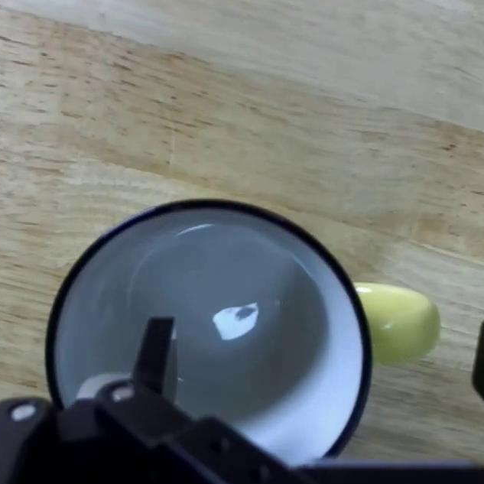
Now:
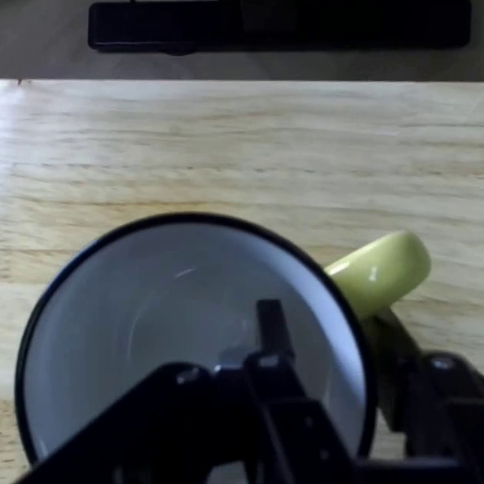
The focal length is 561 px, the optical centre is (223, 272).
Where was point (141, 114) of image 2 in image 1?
out of view
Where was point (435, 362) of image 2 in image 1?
on the gripper
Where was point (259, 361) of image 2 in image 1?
on the gripper
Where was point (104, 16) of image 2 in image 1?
out of view
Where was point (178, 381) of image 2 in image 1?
on the gripper
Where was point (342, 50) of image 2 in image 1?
out of view
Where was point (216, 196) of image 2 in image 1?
out of view
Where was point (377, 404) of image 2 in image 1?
on the gripper
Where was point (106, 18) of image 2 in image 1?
out of view
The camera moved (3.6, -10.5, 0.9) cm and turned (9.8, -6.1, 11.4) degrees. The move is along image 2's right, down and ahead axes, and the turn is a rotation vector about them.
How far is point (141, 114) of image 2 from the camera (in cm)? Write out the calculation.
Same point in image 1: out of view, so can't triangulate
Depth ≈ 23.7 cm
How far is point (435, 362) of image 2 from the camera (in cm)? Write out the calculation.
Same point in image 1: it moves with the camera, so can't triangulate
Depth ≈ 12.6 cm
